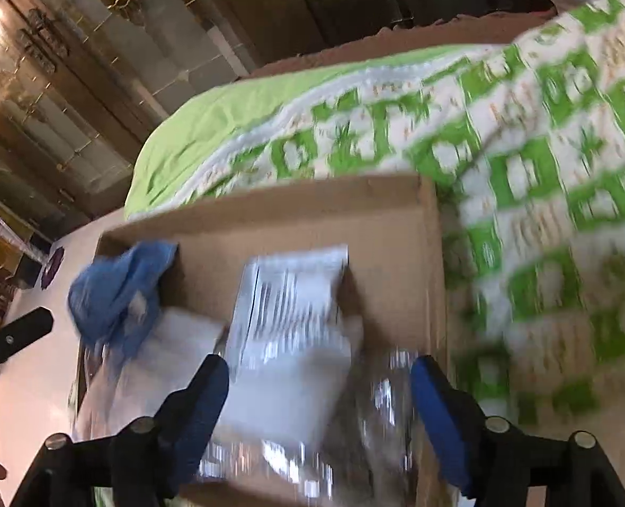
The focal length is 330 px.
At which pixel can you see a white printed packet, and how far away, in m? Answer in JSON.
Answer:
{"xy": [289, 297], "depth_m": 0.186}

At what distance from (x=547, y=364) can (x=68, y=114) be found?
1.591m

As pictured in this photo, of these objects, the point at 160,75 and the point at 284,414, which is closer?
the point at 284,414

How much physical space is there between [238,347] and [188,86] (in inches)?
42.43

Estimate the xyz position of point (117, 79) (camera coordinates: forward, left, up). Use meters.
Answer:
(0.901, 0.700, 0.637)

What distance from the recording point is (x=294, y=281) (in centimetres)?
19.7

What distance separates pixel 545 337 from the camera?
0.410 ft

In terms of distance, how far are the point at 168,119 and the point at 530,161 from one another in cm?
38.0

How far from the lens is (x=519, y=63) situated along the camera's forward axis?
12.8 centimetres

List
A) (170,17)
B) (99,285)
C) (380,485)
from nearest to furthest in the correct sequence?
(380,485) → (99,285) → (170,17)

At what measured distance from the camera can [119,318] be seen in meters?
0.217

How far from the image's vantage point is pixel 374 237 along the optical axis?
0.647ft

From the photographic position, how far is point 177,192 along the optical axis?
0.344 metres

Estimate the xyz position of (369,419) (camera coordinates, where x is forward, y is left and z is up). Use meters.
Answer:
(0.154, -0.030, -0.087)

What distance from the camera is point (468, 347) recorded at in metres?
0.170

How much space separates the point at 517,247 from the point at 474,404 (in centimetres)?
11.6

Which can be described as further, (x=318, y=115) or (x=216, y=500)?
(x=318, y=115)

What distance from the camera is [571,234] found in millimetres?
129
